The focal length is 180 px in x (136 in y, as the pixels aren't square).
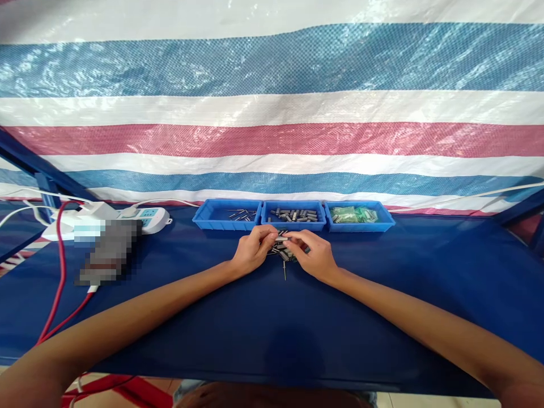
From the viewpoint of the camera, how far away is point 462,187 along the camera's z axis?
0.37 m

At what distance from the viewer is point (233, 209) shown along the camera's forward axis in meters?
0.50

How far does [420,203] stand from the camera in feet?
1.39

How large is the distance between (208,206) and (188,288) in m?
0.25

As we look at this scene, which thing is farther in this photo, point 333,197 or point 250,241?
point 333,197

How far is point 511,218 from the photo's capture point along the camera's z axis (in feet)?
1.33

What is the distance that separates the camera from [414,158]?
1.064ft

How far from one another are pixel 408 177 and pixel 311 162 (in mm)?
218

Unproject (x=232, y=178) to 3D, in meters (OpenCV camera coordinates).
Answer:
(-0.090, -0.080, 0.421)

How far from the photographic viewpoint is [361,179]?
1.261 ft

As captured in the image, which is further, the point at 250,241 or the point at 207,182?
the point at 207,182

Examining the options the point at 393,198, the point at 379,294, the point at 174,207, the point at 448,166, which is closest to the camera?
the point at 379,294

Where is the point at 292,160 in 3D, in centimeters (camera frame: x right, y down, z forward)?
(4.3, -11.6, 35.5)

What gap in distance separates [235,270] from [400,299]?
0.27 metres

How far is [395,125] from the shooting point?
280 millimetres

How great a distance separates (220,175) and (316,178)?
219 mm

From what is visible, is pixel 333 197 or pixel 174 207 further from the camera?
pixel 174 207

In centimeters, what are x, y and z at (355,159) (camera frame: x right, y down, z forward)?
(17.0, -12.1, 34.7)

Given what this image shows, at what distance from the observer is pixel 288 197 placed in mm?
450

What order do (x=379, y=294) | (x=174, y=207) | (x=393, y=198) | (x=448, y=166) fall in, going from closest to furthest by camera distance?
(x=379, y=294) < (x=448, y=166) < (x=393, y=198) < (x=174, y=207)

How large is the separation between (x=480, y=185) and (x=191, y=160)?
25.36 inches

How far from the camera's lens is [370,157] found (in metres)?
0.34

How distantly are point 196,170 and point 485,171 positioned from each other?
2.036 ft
